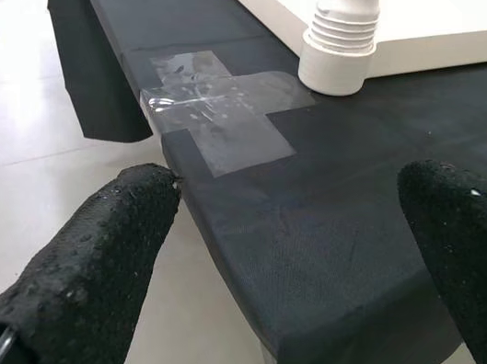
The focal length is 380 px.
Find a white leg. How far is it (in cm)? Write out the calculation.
Pixel: (339, 47)
Opposite edges: (318, 2), (379, 13)
Size in pixels = √((379 - 318)² + (13 - 2)²) = 62 px
Real size ≈ 4.4 cm
Distance from the camera = focal length · real size / size in pixels = 380 · 4.4 / 62 = 27.0 cm
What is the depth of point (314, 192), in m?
0.207
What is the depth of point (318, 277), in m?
0.165
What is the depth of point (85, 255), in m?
0.061
